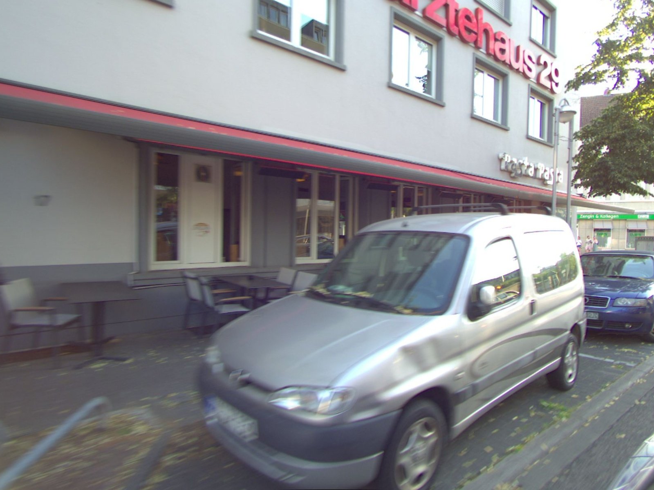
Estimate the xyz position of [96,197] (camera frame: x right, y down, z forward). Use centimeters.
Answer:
(-303, -61, 539)

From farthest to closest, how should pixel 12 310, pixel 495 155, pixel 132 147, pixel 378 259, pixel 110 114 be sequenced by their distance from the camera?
pixel 495 155, pixel 132 147, pixel 12 310, pixel 110 114, pixel 378 259

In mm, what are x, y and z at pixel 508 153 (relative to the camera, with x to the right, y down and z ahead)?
(5397, -2614, 11944)

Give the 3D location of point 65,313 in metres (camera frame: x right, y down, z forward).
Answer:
(-3.31, 0.84, 5.19)

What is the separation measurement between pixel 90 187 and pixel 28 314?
1674 millimetres

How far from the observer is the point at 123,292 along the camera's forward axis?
5468 mm

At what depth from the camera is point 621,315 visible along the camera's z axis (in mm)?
5901

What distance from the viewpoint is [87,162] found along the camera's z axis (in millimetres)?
5295

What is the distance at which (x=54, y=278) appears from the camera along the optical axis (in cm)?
511

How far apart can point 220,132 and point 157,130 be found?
66 centimetres

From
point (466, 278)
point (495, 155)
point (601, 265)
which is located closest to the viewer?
point (466, 278)

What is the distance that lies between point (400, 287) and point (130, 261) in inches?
149

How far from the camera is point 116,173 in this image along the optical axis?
18.1 ft

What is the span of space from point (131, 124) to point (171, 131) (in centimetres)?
36

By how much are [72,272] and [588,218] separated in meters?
42.2

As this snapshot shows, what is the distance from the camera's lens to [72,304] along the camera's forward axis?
16.0 feet

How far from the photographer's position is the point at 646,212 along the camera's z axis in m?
34.8

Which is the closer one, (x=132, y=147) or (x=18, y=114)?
(x=18, y=114)

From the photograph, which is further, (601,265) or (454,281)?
(601,265)

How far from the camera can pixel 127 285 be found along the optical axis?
564cm

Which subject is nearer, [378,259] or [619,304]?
[378,259]

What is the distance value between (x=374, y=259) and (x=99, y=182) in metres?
4.14

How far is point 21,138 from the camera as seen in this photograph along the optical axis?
4.85m
